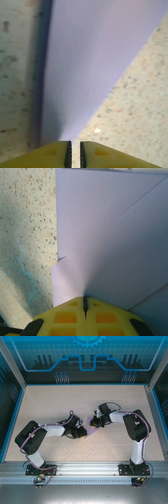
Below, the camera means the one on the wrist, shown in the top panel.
Input: If I'm looking through this camera, how far away is the sheet seen at column 98, row 33? I need it in inches. A rough figure will do. Tell me briefly.
Output: 4 in, roughly.
Input: Which is closer: the spot at pixel column 10, row 40, the spot at pixel column 84, row 31? Answer in a sentence.
Output: The spot at pixel column 10, row 40 is closer.
Input: Tell me how far into the scene the spot at pixel column 144, row 95 sits, measured from the camera. I need it in inches. A rough figure will do. Answer in a sentence.
Output: That's 6 in.
Input: I need the actual distance from the spot at pixel column 140, row 104 to the sheet seen at column 98, row 33, not the on-screen one. I need it in inches. A rough figure will do. Answer in a sentence.
Output: It's about 3 in.
